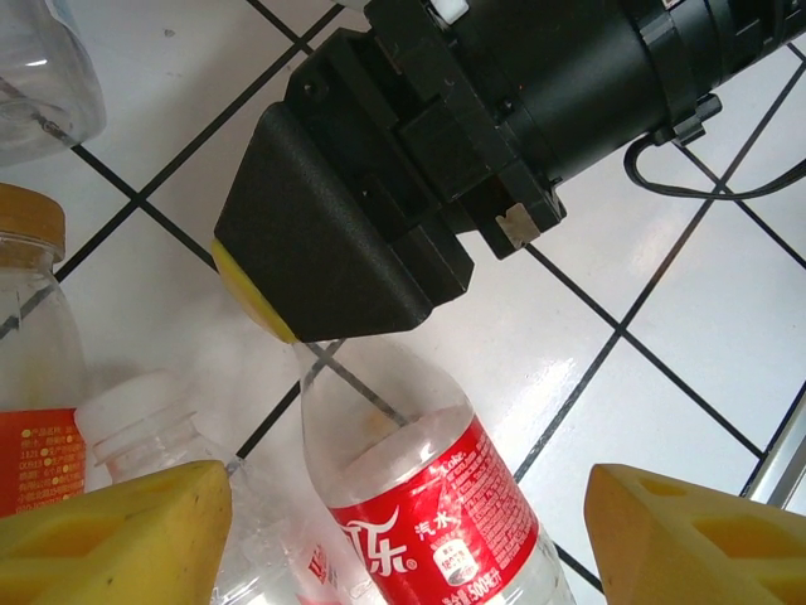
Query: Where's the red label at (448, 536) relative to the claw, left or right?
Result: right
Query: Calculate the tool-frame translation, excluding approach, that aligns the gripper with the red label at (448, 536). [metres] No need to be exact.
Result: right by 0.01 m, down by 0.06 m
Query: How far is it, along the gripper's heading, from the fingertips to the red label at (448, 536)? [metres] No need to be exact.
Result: 0.03 m
